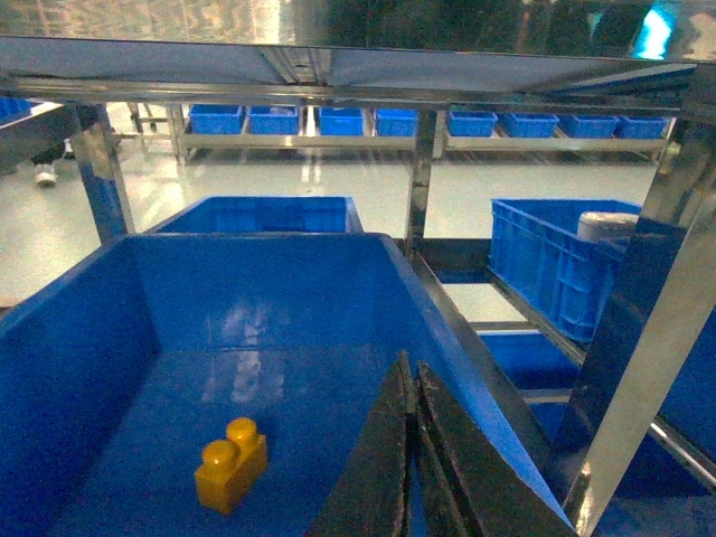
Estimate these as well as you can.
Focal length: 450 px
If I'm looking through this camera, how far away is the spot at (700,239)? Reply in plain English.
Relative to the camera, the spot at (700,239) sits at a depth of 0.233m.
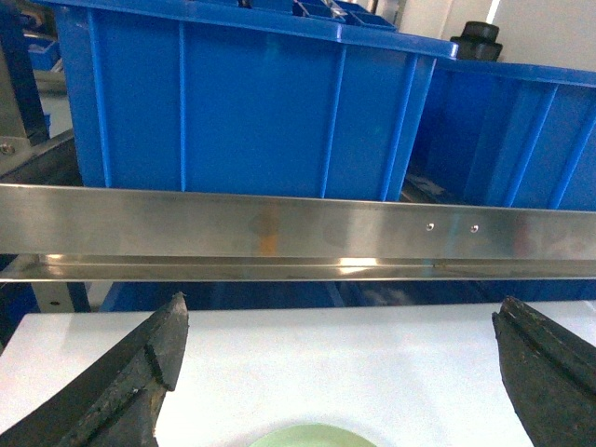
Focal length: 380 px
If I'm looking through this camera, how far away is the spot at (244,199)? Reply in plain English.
Relative to the camera, the spot at (244,199) sits at a depth of 0.355m.
